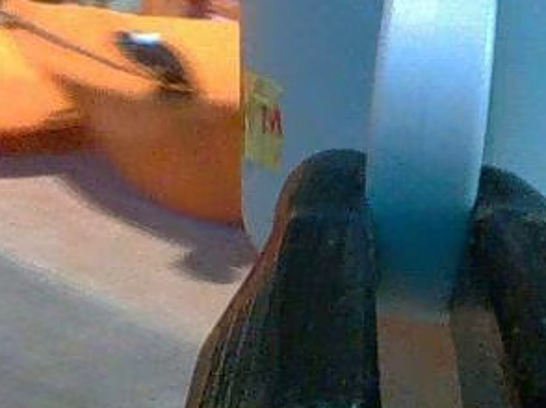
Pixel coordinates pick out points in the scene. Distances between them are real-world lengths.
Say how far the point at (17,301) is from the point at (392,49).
About 7 inches.
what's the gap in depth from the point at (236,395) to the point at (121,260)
About 7 inches.
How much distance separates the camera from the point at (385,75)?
About 3 inches.
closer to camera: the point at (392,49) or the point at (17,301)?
The point at (392,49).
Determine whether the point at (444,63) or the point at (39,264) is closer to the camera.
The point at (444,63).
